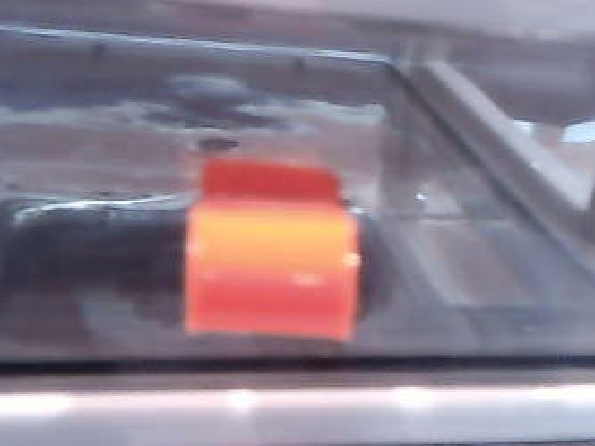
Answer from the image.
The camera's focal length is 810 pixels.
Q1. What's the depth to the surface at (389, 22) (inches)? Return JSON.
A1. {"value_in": 3}

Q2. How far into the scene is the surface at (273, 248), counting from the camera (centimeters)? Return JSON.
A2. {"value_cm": 8}

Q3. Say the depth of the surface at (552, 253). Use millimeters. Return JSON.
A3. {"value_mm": 103}

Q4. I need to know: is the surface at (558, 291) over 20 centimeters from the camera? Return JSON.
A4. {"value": false}

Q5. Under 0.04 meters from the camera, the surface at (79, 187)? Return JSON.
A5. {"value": false}

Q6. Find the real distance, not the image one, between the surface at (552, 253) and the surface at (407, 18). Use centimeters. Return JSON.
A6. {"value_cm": 4}

